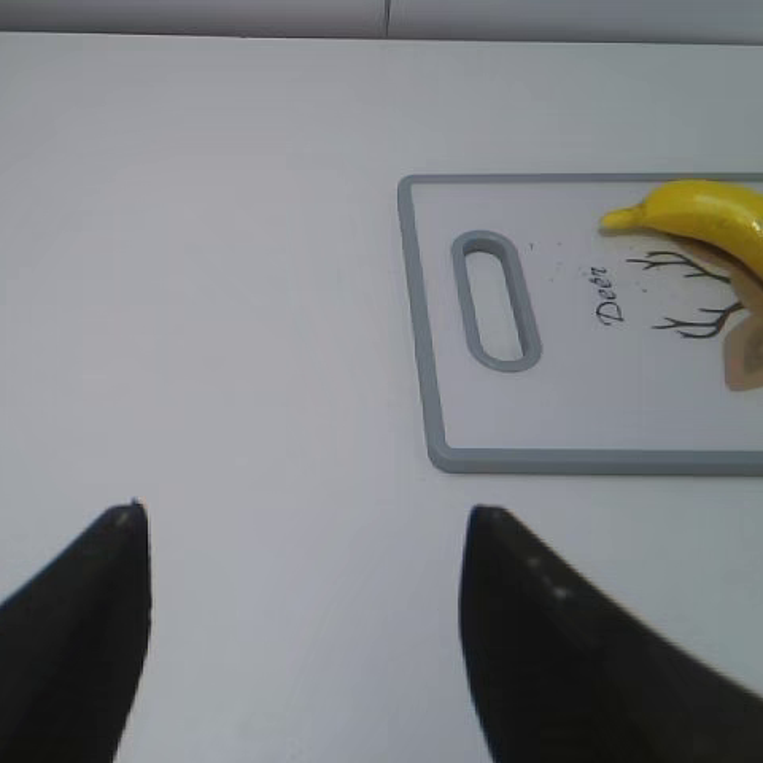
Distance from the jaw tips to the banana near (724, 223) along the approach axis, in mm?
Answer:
About 359 mm
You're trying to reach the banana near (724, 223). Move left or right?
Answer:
Right
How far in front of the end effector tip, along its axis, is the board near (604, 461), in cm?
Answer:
About 24.1 cm
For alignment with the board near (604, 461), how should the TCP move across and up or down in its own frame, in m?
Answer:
0.150 m right, 0.109 m down
